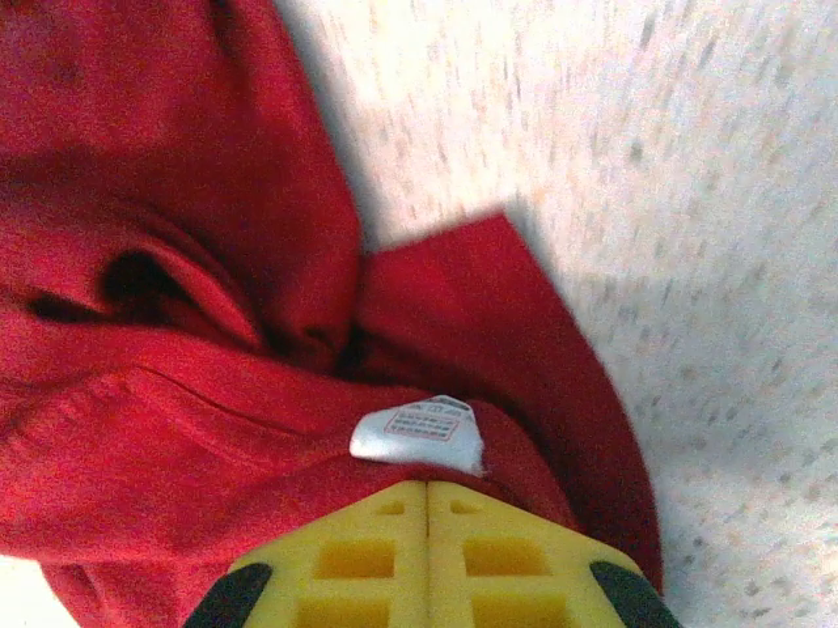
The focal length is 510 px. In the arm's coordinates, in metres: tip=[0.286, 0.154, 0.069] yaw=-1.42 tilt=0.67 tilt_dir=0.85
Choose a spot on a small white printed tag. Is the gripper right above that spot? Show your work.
Small white printed tag: pixel (419, 433)
Going straight down, the gripper lands at: (522, 446)
Error right in the picture: about -0.008 m
Error up in the picture: about 0.010 m
Picture right, in the arm's axes = (cos(yaw), sin(yaw)) = (cos(-1.42), sin(-1.42)) = (0.150, -0.989)
Picture up, in the arm's axes = (-sin(yaw), cos(yaw)) = (0.989, 0.150)
Move = error right * picture right + error up * picture up = -0.008 * (0.150, -0.989) + 0.010 * (0.989, 0.150) = (0.009, 0.009) m
Target = tip + move = (0.286, 0.154) + (0.009, 0.009) = (0.295, 0.163) m
Length of the move = sqrt(0.009^2 + 0.009^2) = 0.013 m
Lined up (within 0.02 m)? 0.013 < 0.02, so yes
